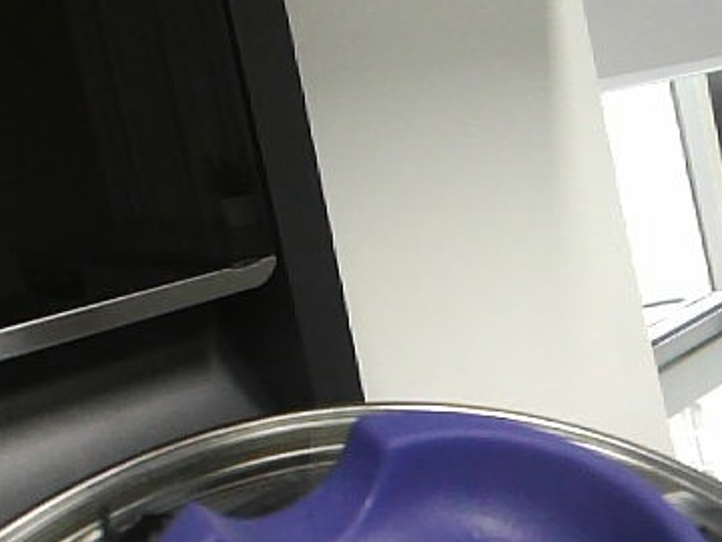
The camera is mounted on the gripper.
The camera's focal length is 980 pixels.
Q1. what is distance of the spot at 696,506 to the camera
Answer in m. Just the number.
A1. 0.167

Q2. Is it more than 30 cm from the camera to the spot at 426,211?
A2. yes

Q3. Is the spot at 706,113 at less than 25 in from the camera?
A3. no

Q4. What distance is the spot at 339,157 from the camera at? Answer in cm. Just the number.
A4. 59.6

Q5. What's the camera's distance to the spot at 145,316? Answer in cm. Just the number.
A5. 42.3

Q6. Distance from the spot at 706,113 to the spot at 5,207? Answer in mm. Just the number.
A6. 1320

